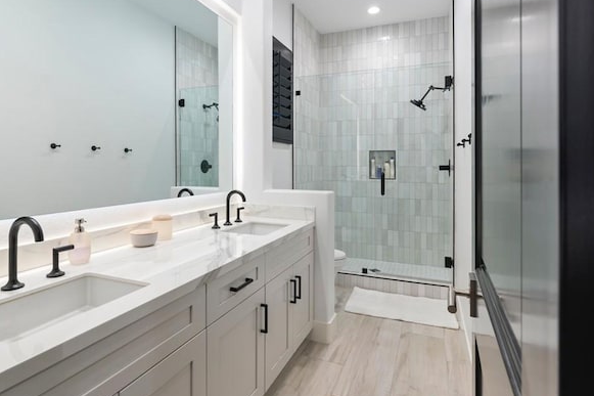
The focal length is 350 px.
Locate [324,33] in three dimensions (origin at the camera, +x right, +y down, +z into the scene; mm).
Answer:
(324, -1940, 4162)

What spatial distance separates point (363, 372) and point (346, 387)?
0.60 feet

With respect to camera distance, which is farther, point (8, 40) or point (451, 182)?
point (451, 182)

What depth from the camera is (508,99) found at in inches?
16.7

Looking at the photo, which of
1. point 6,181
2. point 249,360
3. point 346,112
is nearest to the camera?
point 6,181

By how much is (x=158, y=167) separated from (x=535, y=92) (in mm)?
1876

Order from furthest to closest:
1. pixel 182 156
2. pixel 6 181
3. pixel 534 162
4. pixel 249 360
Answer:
pixel 182 156, pixel 249 360, pixel 6 181, pixel 534 162

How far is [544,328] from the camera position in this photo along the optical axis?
259 millimetres

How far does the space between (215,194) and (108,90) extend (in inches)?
36.7

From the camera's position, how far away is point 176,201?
202cm

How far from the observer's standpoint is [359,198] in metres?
3.93

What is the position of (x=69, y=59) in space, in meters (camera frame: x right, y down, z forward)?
(-0.93, -0.56, 1.43)

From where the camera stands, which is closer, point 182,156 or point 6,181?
point 6,181

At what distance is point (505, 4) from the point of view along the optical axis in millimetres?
437

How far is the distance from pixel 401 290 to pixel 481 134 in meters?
2.79

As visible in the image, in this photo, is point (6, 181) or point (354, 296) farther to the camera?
point (354, 296)

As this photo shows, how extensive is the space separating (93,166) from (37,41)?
1.66 feet

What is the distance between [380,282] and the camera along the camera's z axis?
3.36 m

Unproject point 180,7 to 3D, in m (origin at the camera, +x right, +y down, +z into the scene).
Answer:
(-0.66, -1.08, 2.00)

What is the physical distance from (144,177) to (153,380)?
1119mm

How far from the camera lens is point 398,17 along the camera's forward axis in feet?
12.3

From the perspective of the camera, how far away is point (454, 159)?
9.52 feet

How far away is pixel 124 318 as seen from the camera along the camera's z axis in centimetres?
85
